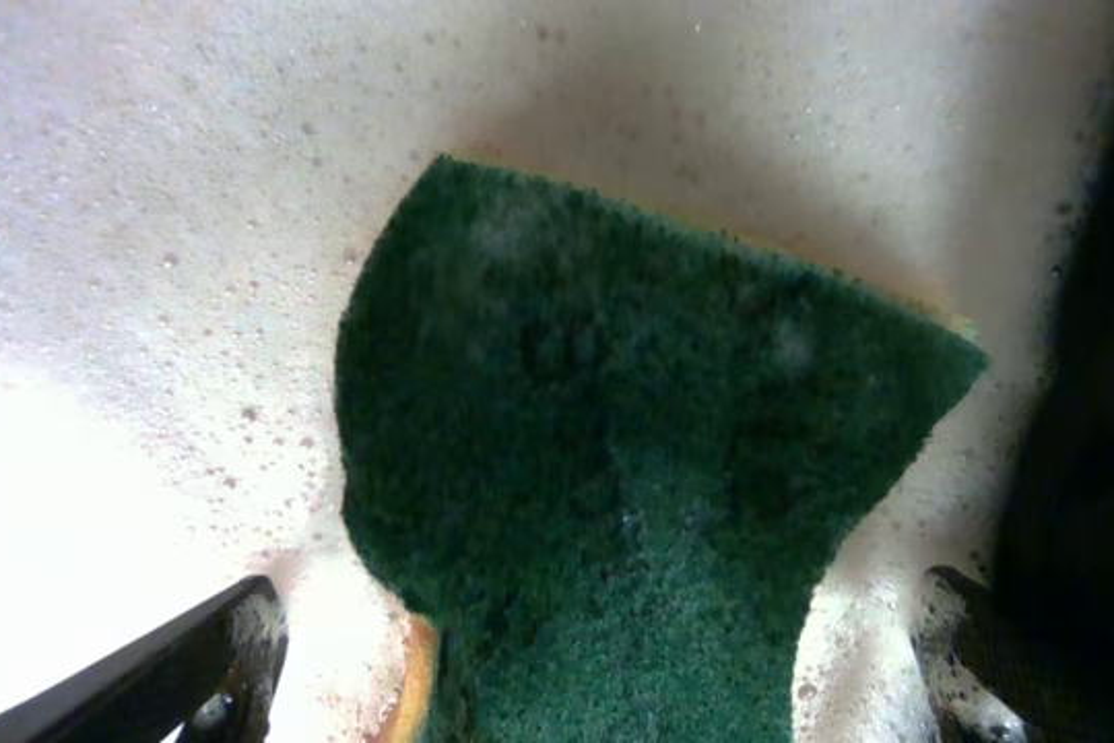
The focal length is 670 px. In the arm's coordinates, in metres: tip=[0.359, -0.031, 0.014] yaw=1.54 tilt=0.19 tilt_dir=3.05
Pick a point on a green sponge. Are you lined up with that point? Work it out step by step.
Green sponge: at (644, 475)
Where the gripper would land: (597, 610)
Gap right in the image ≈ 0.005 m
Gap up in the image ≈ 0.025 m
Image right, in the arm's axes = (cos(yaw), sin(yaw)) = (cos(1.54), sin(1.54)) = (0.031, 1.000)
Image up, in the arm's axes = (-sin(yaw), cos(yaw)) = (-1.000, 0.031)
Move = gap right * image right + gap up * image up = 0.005 * (0.031, 1.000) + 0.025 * (-1.000, 0.031) = (-0.025, 0.006) m
Target = tip + move = (0.359, -0.031) + (-0.025, 0.006) = (0.334, -0.025) m
Distance to move = sqrt((-0.025)^2 + 0.006^2) = 0.026 m
Lined up (within 0.02 m)? 0.026 >= 0.02, so no
